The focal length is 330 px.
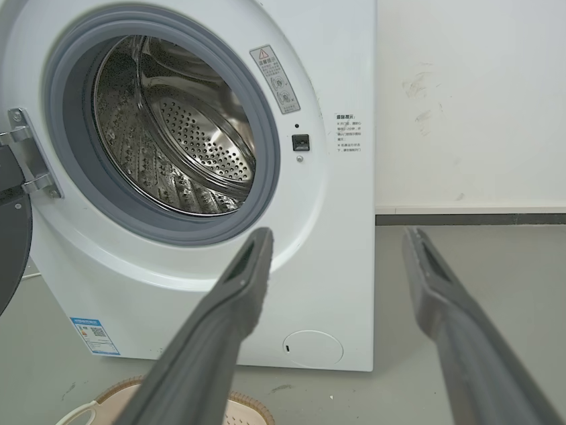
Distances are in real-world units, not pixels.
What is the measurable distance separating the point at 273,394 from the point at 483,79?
0.95 m

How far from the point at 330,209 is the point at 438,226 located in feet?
2.54

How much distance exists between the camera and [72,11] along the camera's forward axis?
0.43m

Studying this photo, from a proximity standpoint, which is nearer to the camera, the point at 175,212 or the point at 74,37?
the point at 74,37

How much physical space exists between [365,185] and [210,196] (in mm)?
538

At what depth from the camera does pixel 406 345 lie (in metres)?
0.70

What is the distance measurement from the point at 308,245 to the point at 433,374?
1.348 feet

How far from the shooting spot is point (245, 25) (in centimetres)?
39.3

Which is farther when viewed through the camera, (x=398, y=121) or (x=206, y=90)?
(x=398, y=121)

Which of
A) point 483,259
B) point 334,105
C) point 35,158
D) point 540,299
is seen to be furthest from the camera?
point 483,259

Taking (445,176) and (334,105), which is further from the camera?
(445,176)

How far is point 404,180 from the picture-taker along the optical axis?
1.04 meters

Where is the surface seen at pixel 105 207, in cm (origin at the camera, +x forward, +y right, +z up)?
(58.0, -28.6, 0.8)

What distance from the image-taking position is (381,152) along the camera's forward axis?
3.334 ft

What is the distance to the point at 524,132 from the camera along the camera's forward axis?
881 millimetres

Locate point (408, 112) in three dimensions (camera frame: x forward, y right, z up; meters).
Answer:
(0.941, 0.369, 0.296)

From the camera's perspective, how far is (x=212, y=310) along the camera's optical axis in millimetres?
83

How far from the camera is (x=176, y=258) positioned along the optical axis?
597 millimetres

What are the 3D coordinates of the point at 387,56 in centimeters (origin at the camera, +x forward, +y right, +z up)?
(88.4, 28.4, 43.0)

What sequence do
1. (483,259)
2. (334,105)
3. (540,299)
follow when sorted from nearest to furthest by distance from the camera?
1. (334,105)
2. (540,299)
3. (483,259)

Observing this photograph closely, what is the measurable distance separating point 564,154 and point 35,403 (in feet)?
4.87

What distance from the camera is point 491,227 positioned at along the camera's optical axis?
3.388 ft

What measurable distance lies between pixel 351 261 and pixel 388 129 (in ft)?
2.03
